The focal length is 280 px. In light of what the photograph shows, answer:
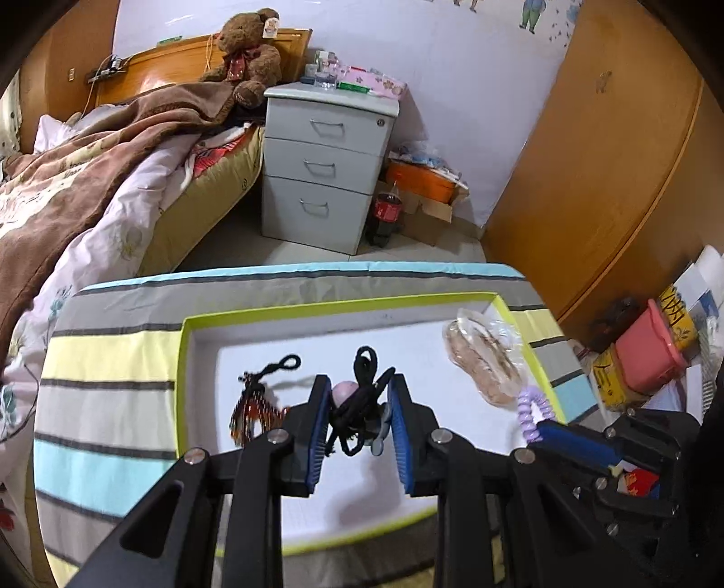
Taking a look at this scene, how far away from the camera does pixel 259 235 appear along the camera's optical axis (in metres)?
1.021

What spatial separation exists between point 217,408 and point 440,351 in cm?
18.5

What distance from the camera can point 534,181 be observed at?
0.863m

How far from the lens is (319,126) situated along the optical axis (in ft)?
2.254

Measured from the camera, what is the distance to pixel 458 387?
21.5 cm

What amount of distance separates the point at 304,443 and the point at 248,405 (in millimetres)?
103

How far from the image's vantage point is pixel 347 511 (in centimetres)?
14.0

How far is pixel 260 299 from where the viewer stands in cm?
22.8

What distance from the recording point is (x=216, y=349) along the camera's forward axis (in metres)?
0.188

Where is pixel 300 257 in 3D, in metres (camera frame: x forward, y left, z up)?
(1.001, 0.212, 0.198)

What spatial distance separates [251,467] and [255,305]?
177mm

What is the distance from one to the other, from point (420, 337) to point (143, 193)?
536 millimetres

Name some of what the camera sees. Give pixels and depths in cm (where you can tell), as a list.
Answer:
- wooden wardrobe (611, 158)
- cola bottle (384, 212): 99.0 cm
- striped cloth (108, 407)
- purple coil hair tie (526, 415)
- tassel (255, 407): 16.2 cm
- brown blanket (90, 181)

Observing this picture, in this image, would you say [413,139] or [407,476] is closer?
[407,476]

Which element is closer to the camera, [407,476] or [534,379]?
[407,476]

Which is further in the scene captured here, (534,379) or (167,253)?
(167,253)

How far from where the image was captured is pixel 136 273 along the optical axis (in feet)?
1.257

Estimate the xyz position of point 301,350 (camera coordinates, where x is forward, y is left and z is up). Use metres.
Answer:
(0.206, 0.043, -0.030)
